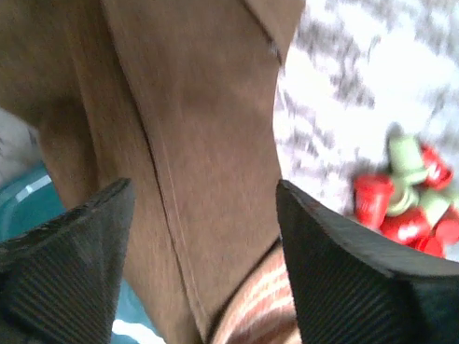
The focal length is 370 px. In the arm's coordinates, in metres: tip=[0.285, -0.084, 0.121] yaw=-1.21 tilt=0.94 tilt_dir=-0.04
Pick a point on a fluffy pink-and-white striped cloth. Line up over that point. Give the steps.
Fluffy pink-and-white striped cloth: at (257, 332)
Going straight down, the gripper lands at: (166, 177)
Gap right in the picture ≈ 0.079 m
Gap up in the picture ≈ -0.114 m
Picture right, in the arm's axes = (cos(yaw), sin(yaw)) = (cos(-1.21), sin(-1.21)) = (0.353, -0.936)
Picture up, in the arm's axes = (-sin(yaw), cos(yaw)) = (0.936, 0.353)
Move = gap right × picture right + gap up × picture up = 0.079 × (0.353, -0.936) + (-0.114) × (0.936, 0.353) = (-0.079, -0.114) m
New position = tip + move = (0.285, -0.084) + (-0.079, -0.114) = (0.206, -0.198) m
Distance to move = √((-0.079)² + (-0.114)²) = 0.139 m
Lined up before the move (within 0.02 m)? 0.139 ≥ 0.02, so no
